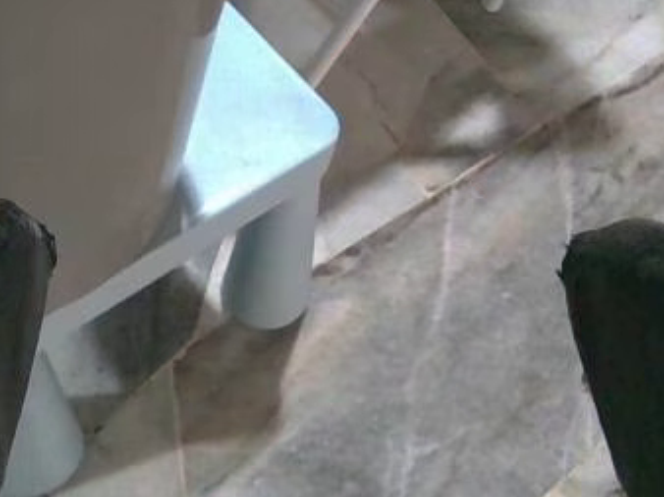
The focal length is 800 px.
Distance (the small white stool at [258, 150], the surface at [627, 59]): 745 millimeters
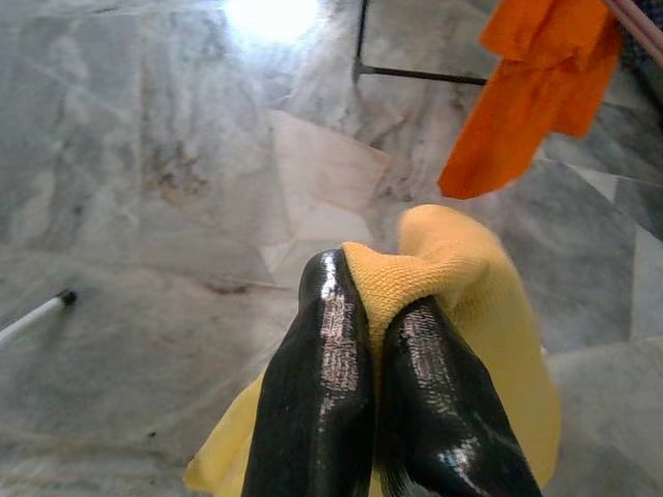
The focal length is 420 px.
Distance (the surface at [24, 90], the yellow cloth at [488, 341]): 1254 millimeters
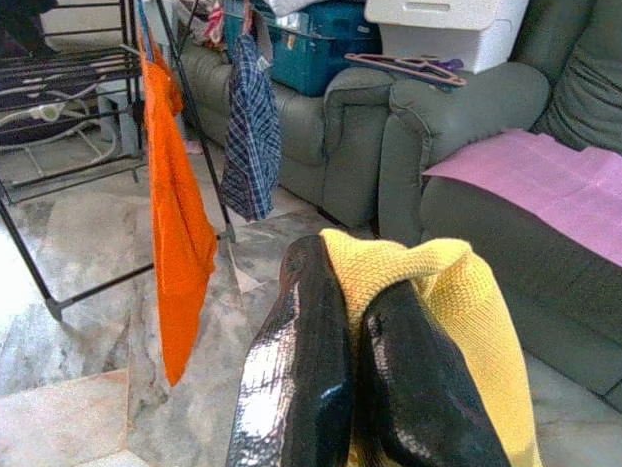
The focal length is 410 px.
Distance (the surface at [239, 207], the surface at [397, 75]): 637 millimeters
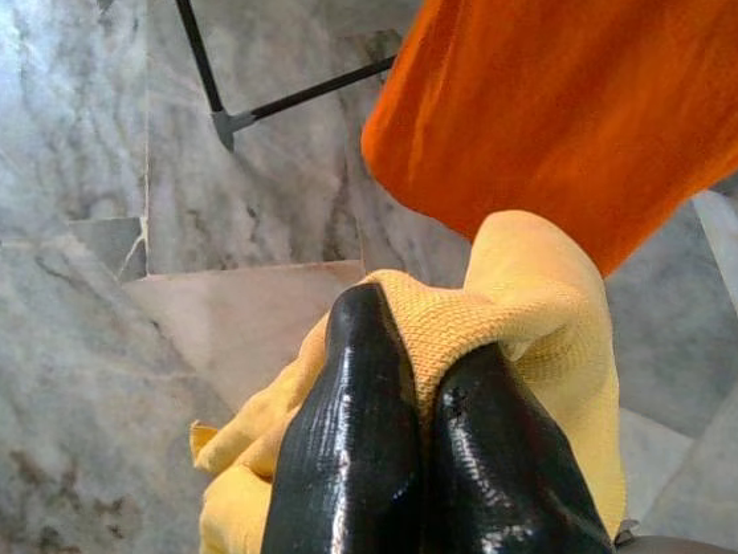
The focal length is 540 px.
Distance (the yellow cloth at [524, 320], the surface at [660, 456]): 868 millimeters
